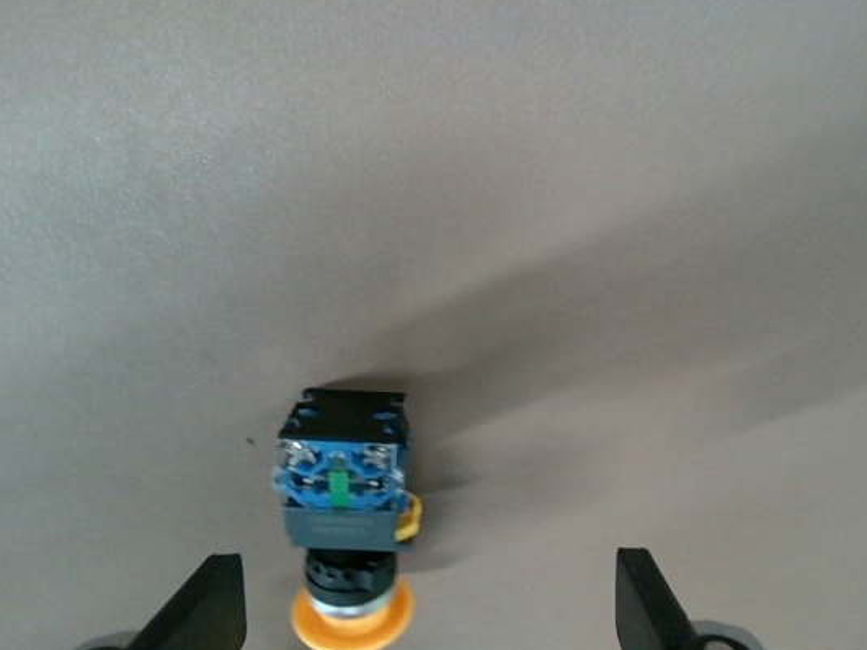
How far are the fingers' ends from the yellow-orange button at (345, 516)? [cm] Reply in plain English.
Around 3.4 centimeters, I'd say.
